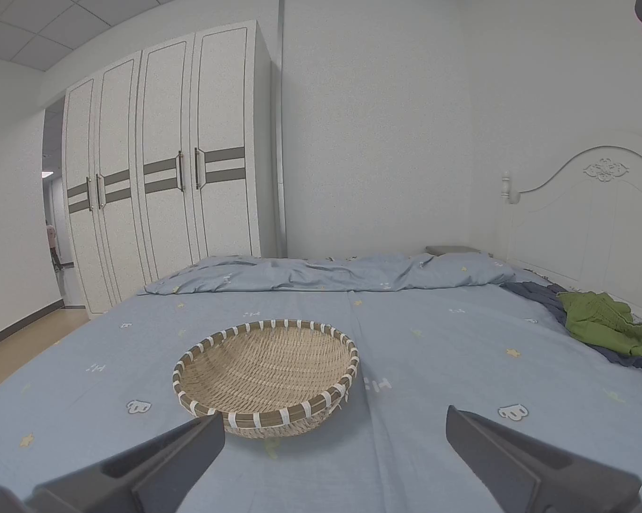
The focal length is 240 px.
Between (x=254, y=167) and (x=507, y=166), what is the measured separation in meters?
1.561

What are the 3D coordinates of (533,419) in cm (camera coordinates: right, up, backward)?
(32.1, -23.3, -23.5)

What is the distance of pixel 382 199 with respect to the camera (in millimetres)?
1877

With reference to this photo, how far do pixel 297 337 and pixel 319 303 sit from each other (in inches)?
11.59

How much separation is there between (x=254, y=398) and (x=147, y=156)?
1628mm

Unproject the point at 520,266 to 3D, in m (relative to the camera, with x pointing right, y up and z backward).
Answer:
(1.175, -0.019, -1.188)

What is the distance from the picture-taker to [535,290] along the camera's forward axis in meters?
0.755

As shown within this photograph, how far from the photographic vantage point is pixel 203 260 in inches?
51.03

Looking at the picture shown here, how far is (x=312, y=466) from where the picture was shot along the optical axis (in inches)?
8.75

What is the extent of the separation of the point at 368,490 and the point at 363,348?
1.009 feet

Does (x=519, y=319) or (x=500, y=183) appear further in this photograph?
(x=500, y=183)

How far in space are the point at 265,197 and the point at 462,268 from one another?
125.0 cm

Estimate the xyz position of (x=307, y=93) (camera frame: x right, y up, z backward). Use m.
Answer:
(-0.116, 1.263, -1.740)

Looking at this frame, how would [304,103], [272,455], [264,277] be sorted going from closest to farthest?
[272,455] < [264,277] < [304,103]

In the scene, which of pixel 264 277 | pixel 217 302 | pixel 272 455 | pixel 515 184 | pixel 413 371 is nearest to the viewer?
pixel 272 455

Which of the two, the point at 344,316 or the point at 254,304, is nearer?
the point at 344,316

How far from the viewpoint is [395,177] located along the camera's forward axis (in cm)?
184.8

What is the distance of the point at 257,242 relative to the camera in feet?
4.686

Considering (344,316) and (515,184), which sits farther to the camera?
(515,184)

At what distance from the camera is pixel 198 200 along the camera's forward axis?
1.371 meters

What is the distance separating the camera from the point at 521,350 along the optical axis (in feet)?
1.364

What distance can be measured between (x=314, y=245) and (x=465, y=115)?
1.683 metres

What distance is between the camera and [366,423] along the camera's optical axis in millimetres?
285
